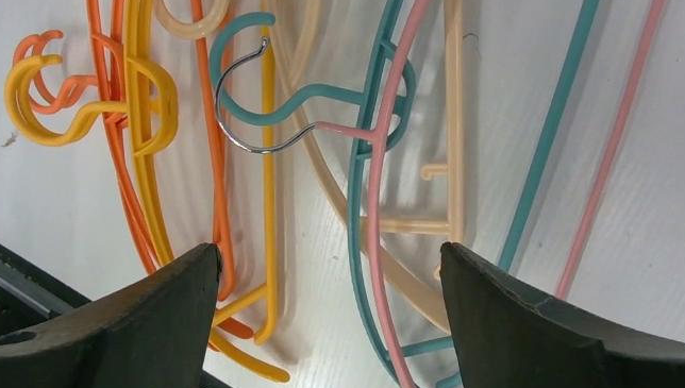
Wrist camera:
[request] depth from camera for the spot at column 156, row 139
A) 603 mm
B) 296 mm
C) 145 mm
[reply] B)
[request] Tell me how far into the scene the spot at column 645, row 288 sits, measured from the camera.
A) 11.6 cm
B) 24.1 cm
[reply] B)
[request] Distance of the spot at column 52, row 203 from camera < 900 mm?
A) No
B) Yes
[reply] B)
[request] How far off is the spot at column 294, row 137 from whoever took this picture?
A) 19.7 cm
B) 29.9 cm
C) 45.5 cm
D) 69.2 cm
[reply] B)
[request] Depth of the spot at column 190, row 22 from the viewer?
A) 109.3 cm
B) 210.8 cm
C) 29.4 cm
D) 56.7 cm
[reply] C)
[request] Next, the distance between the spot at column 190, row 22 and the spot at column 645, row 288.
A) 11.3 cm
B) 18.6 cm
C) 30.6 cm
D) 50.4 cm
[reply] C)
